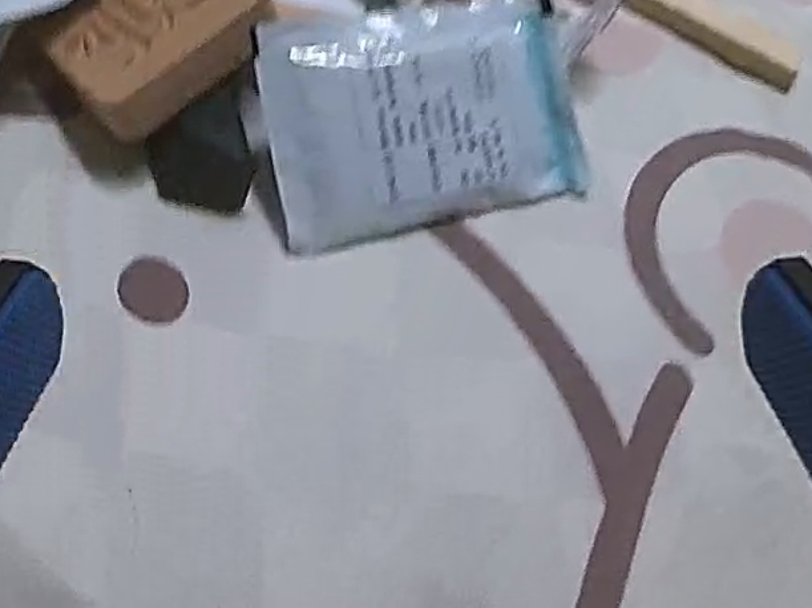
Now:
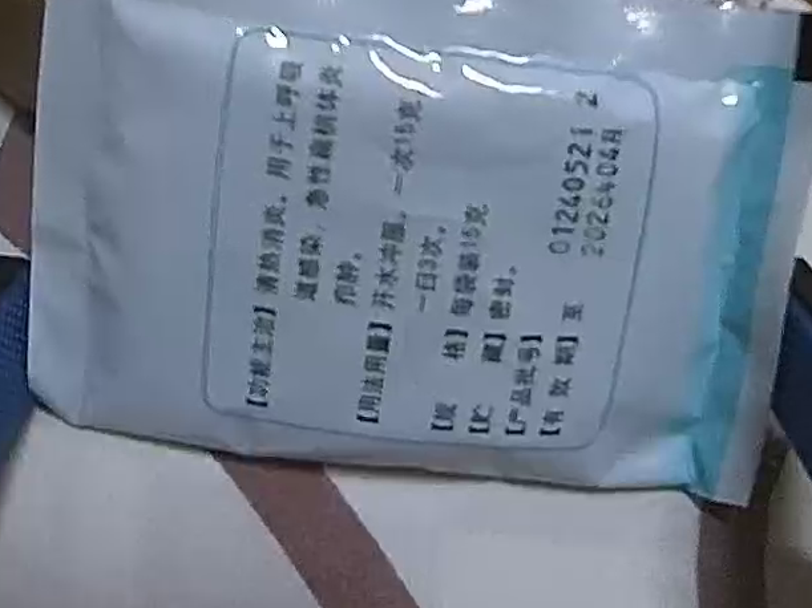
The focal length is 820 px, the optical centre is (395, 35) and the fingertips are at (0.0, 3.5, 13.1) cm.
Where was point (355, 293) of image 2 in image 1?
[417, 136]
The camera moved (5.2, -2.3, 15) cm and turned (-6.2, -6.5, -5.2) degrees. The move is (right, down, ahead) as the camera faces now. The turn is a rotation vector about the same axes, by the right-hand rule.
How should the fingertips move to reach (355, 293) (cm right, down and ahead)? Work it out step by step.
Match in image 1: (417, 136)
Lens distortion: small
Corrected for the turn = (417, 136) rotated by (6.2, 6.5, 5.2) degrees = (505, 53)
Parallax in y = 53 - 293 = -240 px
Pixels from centre = 53 - 35 = 18 px
Depth = (focal length × move down - pixels from centre × move ahead) / parallax = (820 × (-2.3) - 18 × 15) / (-240) = (-1886 - 270) / (-240) = -2156 / (-240) = 9.0 cm
Right of the camera = (x - centre x) × depth / focal length = (355 - 395) × 9.0 / 820 = -0.4 cm
Down from the camera = (y - centre y) × depth / focal length = (293 - 35) × 9.0 / 820 = 2.8 cm
From the fingertips = (right, down, depth) - fingertips = (-0.4, 2.8, 9.0) - (0.0, 3.5, 13.1) = (-0.4, -0.7, -4.1) cm
Between the fingers? maybe
